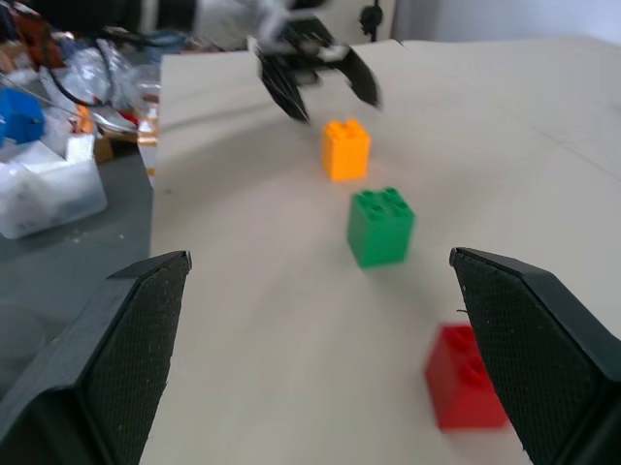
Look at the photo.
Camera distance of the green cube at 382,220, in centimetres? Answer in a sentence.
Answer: From the viewpoint of this photo, the green cube at 382,220 is 22.2 centimeters away.
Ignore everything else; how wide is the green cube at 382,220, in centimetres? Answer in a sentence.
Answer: To fit around the green cube at 382,220, the fingers should spread 4.1 centimeters.
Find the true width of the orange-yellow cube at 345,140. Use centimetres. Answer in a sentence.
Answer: A grasp on the orange-yellow cube at 345,140 requires a jaw opening of about 3.9 centimeters.
